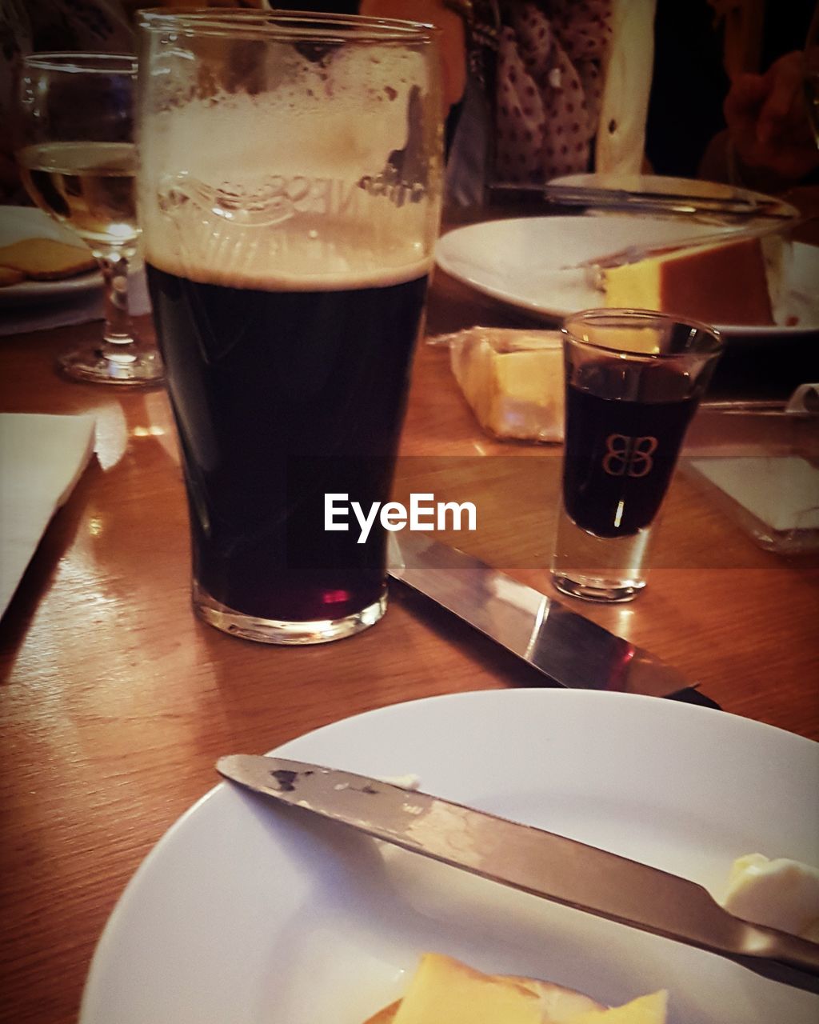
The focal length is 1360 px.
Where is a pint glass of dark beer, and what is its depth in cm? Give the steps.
Location: (287, 292)
Endpoints: (287, 15), (287, 640)
Span in the image = 640 - 15 = 625 px
True span ≈ 16.3 cm
Distance from the camera = focal length × true span / span in the image = 1360 × 16.3 / 625 = 35.5 cm
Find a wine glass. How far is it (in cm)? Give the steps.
Location: (89, 189)
Endpoints: (65, 54), (123, 382)
Span in the image = √((123 - 65)² + (382 - 54)²) = 333 px
True span ≈ 13.0 cm
Distance from the camera = focal length × true span / span in the image = 1360 × 13.0 / 333 = 53.1 cm
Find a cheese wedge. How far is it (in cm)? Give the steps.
Location: (702, 282)
Endpoints: (604, 287), (772, 278)
Span in the image = √((772 - 604)² + (287 - 278)²) = 168 px
True span ≈ 7.1 cm
Distance from the camera = focal length × true span / span in the image = 1360 × 7.1 / 168 = 57.5 cm
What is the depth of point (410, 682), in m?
0.366
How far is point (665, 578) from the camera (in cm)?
41.9
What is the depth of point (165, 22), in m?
0.345
